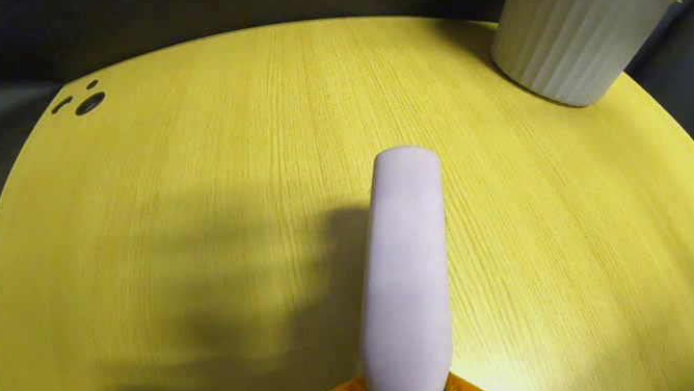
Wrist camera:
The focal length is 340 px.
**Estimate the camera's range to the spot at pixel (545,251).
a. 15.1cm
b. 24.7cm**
b

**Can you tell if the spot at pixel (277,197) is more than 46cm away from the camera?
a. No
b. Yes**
a

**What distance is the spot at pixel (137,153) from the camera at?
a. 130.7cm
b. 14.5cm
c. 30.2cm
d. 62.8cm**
c

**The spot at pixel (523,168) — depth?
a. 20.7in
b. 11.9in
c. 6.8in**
b

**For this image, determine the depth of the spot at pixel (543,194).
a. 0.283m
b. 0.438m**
a

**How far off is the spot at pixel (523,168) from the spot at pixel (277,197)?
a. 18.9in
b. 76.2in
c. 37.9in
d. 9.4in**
d

